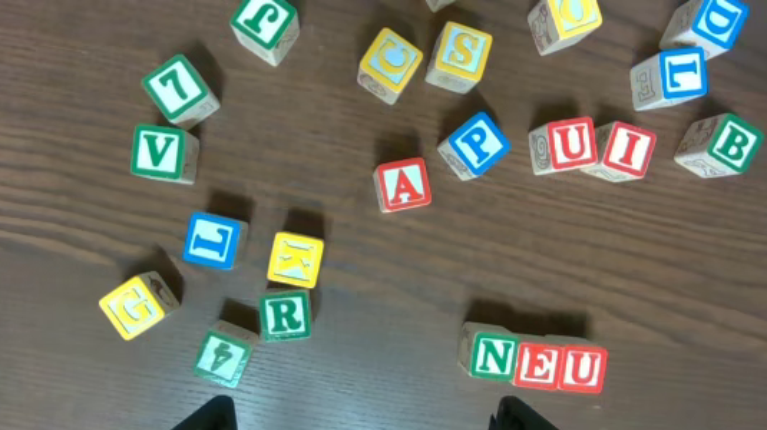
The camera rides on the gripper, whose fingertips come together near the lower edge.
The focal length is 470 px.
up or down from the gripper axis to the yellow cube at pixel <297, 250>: Down.
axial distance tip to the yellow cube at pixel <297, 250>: 189 mm.
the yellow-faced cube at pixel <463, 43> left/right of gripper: Right.
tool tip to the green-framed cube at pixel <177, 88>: 250 mm.
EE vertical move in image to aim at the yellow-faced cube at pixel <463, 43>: Up.
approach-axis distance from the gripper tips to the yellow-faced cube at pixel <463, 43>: 242 mm.
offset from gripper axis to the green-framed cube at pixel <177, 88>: 109 mm to the left and 42 mm up.
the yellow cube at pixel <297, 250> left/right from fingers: 38 mm to the left.
